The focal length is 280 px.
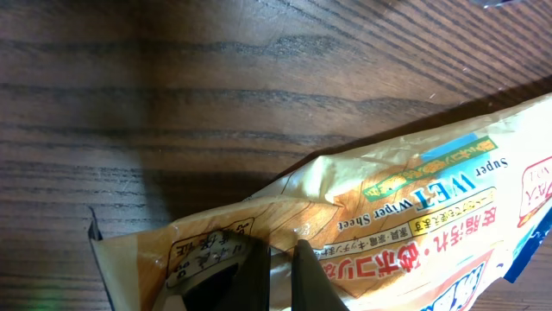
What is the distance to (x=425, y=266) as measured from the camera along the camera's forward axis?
99 mm

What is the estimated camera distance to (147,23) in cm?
8.1

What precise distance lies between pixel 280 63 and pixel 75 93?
2.56 inches

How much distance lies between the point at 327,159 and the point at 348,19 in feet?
0.17

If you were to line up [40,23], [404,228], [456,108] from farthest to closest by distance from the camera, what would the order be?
[456,108], [404,228], [40,23]

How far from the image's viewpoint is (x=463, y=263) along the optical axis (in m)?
0.11

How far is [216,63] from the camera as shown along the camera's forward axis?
9.1cm

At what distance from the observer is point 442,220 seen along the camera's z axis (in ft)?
0.33

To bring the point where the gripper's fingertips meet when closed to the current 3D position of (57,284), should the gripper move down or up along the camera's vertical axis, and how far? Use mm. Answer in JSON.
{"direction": "down", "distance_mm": 19}

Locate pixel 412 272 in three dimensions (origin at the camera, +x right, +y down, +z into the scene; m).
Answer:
(0.047, 0.040, 0.097)

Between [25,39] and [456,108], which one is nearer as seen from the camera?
[25,39]

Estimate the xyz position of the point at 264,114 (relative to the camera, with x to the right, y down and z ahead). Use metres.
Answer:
(-0.005, -0.015, 0.102)

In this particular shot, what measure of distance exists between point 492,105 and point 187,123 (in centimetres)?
13.2

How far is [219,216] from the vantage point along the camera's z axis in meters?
0.09

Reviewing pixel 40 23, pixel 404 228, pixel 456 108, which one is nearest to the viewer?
pixel 40 23

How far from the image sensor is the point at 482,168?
0.345 ft

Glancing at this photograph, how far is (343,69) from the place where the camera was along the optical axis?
3.99 inches

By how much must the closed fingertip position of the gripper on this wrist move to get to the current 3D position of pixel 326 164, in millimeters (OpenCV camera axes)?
(20, -30, 16)

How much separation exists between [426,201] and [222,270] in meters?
0.07

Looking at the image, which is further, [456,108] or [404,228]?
[456,108]

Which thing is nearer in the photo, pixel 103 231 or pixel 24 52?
pixel 24 52

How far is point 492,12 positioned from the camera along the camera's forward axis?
0.10 m

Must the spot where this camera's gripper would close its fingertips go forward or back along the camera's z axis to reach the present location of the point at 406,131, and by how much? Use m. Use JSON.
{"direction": "forward", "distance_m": 0.026}

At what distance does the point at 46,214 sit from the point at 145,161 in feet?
0.14

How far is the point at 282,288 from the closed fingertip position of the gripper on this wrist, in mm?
11

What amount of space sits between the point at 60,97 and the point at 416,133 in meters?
0.13

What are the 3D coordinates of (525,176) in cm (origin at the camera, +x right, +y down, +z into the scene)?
(9.9, 0.8, 11.0)
